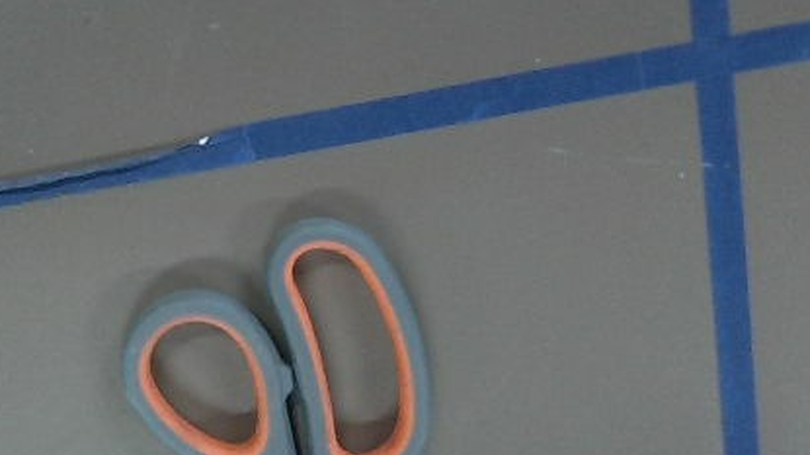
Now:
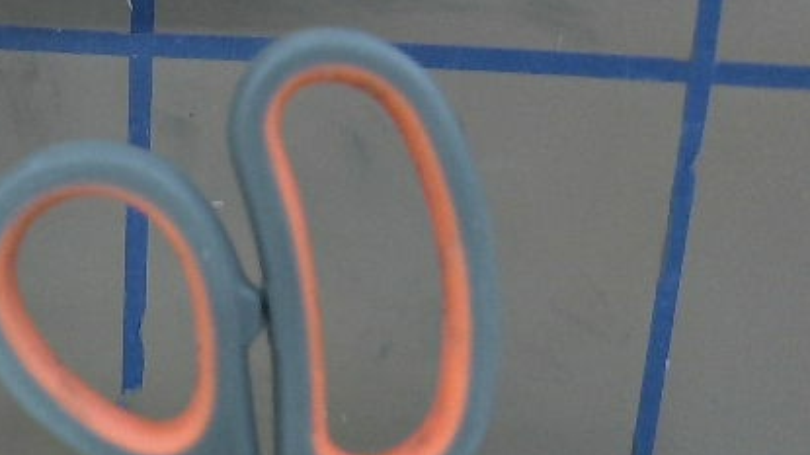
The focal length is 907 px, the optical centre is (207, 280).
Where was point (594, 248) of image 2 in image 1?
out of view
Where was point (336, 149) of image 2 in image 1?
out of view
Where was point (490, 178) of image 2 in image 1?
out of view
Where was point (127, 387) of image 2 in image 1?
out of view
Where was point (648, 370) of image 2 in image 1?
out of view
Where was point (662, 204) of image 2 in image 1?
out of view
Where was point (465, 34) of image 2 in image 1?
out of view
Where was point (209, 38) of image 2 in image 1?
out of view
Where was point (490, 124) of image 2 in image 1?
out of view
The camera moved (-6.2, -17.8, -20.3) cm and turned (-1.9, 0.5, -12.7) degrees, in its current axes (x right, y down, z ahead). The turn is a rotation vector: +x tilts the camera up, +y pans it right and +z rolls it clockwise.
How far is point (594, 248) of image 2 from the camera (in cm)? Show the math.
In image 1: out of view, so can't triangulate
Estimated depth ≈ 40.1 cm
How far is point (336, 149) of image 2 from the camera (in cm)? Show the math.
In image 1: out of view, so can't triangulate
Estimated depth ≈ 39.3 cm
